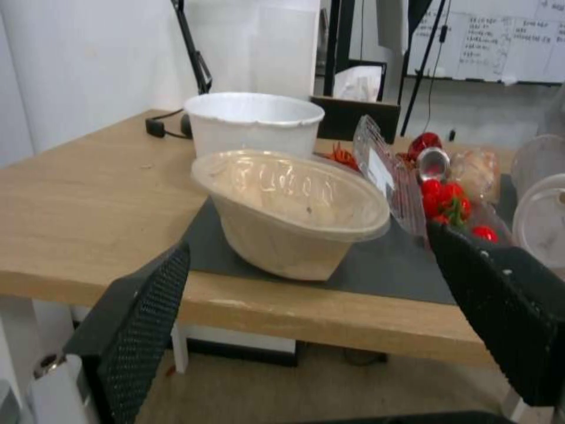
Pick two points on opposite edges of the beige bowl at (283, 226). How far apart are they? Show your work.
Physical span: about 12.1 cm
Endpoints: (274, 273), (298, 158)
Apparent span = sqrt((298 - 274)^2 + (273 - 158)^2) = 117 px
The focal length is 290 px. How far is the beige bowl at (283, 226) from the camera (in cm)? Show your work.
Depth = focal length * physical span / apparent span = 290 * 12.1 / 117 = 30.0 cm
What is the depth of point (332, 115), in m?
0.70
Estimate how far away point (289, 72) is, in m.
0.74
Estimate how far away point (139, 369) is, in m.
0.08
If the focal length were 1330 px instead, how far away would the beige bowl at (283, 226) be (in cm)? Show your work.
Depth = focal length * physical span / apparent span = 1330 * 12.1 / 117 = 137.5 cm
